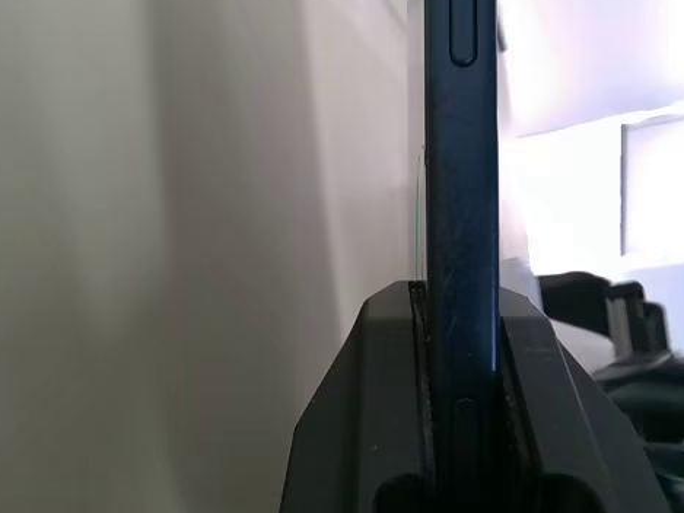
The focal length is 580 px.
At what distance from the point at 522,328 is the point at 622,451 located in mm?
19

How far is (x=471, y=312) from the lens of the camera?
6.6 centimetres

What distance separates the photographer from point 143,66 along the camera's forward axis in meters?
0.126

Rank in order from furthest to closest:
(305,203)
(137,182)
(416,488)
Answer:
(305,203), (137,182), (416,488)

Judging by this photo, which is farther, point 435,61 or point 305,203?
point 305,203

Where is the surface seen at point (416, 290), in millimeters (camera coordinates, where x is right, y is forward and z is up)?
(12, 87, -5)

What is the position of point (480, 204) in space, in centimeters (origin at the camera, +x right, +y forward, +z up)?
(1.7, 6.9, 0.6)

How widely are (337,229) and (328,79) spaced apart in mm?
58

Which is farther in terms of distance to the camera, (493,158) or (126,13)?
(126,13)

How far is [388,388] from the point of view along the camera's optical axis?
0.065m

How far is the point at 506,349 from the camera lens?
0.071 m

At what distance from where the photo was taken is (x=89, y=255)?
0.105m

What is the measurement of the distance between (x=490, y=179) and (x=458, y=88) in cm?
1.2

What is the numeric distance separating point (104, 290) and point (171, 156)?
0.037 m

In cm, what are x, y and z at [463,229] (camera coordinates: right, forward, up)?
(1.5, 6.8, 0.3)

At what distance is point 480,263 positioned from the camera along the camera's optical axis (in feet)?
0.221

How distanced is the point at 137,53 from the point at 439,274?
92 mm

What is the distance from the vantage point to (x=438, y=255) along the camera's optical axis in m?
0.068

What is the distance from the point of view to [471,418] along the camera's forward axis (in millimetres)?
66

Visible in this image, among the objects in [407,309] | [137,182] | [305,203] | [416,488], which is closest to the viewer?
[416,488]

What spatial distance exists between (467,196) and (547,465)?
32 mm

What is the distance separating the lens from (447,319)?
6.6 cm
